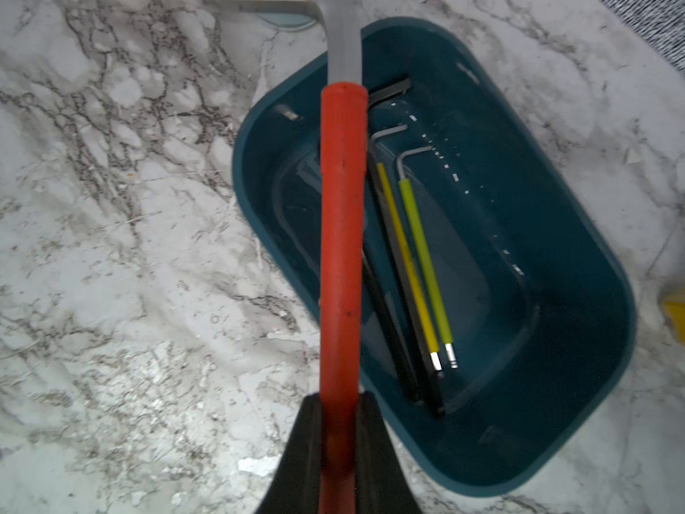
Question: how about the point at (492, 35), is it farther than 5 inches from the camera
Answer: Yes

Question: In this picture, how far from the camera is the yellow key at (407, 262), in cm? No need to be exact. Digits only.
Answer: 22

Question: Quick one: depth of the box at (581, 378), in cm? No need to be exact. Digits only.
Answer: 18

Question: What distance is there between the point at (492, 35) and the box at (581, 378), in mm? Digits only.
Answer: 268

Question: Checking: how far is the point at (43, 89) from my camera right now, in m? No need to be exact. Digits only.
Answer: 0.20

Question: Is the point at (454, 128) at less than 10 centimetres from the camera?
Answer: No

